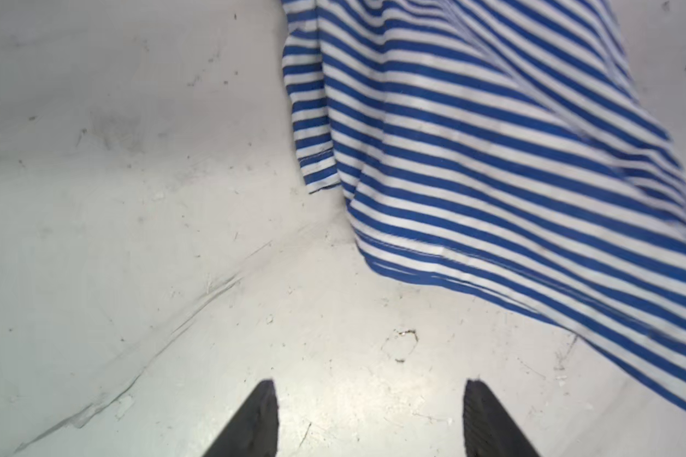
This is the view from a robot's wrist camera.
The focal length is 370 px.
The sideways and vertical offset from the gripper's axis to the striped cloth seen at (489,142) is 53 millimetres right and 33 millimetres up.
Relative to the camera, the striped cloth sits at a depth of 166 millimetres.
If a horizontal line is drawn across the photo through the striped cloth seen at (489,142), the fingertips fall below it.
